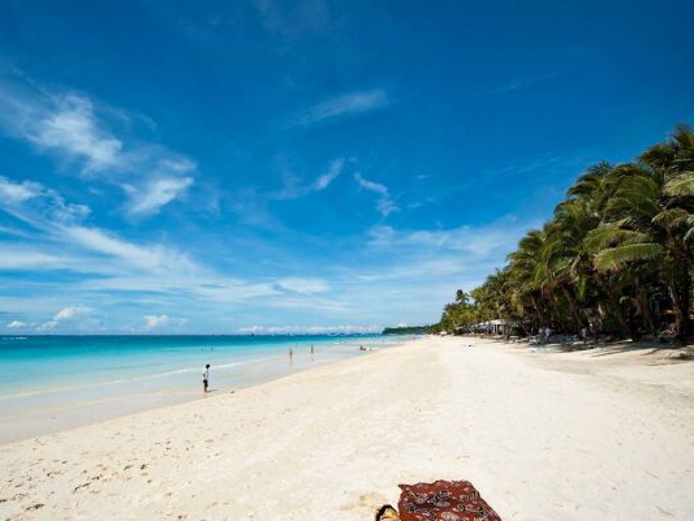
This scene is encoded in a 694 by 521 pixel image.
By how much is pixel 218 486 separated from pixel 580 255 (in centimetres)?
2281

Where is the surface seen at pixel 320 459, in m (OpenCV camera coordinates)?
(-0.45, 3.35, 6.69)

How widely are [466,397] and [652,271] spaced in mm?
14622

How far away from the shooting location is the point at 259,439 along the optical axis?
835 centimetres

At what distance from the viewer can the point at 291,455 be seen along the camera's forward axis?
7.05m

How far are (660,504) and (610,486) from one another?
0.54 meters

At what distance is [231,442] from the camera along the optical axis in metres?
8.35

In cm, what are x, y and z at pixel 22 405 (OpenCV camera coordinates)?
(-1259, 564, 1485)

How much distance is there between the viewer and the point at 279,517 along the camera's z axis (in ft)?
15.5

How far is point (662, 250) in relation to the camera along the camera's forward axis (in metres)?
15.8

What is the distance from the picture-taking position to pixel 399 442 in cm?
727

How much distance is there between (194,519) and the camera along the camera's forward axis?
4813mm

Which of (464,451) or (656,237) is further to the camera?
(656,237)

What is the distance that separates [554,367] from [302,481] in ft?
46.5

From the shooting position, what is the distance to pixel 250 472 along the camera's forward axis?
20.7 ft

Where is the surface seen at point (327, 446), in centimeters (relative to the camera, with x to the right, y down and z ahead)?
(-38, 346, 740)

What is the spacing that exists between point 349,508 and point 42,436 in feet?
31.7

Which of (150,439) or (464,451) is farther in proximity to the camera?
(150,439)

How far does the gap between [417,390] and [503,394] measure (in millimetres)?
2848

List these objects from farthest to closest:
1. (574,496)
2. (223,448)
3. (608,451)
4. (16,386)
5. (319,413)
(16,386) → (319,413) → (223,448) → (608,451) → (574,496)

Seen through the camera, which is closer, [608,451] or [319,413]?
[608,451]

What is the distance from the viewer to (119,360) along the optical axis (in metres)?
42.5

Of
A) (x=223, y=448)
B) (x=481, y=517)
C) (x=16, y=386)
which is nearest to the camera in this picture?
(x=481, y=517)
